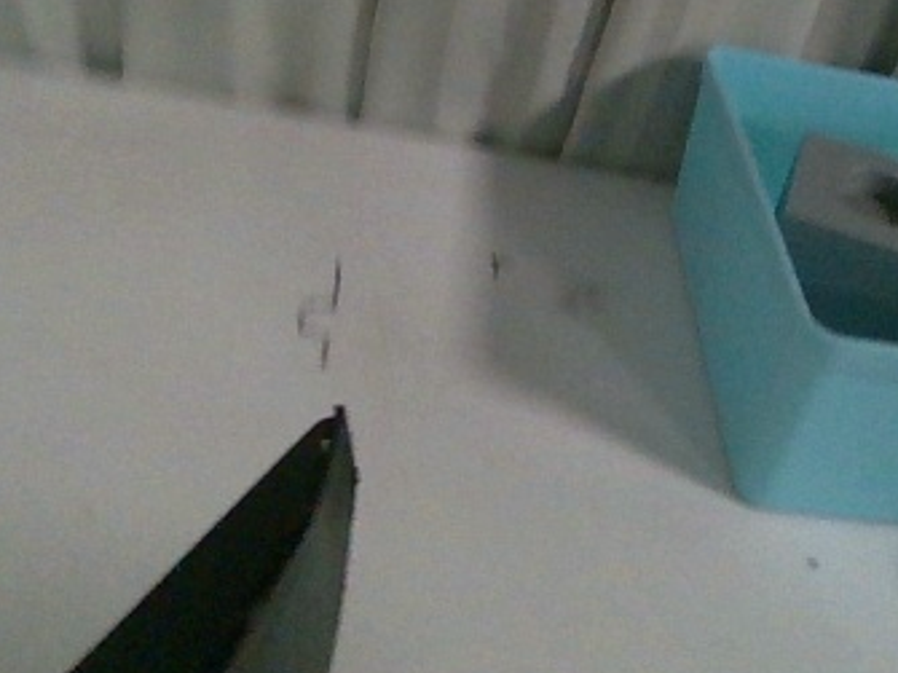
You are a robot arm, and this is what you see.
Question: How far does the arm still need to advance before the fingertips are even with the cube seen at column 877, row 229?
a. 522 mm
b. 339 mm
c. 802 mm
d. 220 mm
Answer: b

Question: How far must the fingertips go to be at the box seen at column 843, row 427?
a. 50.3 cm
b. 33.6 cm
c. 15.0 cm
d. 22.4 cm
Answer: b

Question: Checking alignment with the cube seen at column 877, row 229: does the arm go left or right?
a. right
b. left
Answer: a

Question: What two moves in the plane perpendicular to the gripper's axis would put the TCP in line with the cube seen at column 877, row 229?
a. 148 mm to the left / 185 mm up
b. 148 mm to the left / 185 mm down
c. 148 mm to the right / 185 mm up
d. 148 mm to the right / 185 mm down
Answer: d

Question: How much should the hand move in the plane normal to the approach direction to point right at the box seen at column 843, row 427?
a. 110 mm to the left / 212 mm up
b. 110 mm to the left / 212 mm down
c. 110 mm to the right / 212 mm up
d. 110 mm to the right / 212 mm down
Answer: d

